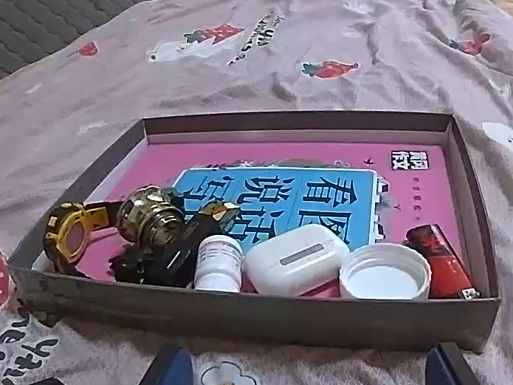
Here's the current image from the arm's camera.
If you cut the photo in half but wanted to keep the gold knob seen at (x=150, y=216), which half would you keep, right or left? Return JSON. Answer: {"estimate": "left"}
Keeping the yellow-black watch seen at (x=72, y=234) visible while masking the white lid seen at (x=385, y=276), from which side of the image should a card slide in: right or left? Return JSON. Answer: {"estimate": "right"}
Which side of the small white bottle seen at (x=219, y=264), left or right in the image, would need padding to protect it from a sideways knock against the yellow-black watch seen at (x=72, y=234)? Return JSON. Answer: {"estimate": "left"}
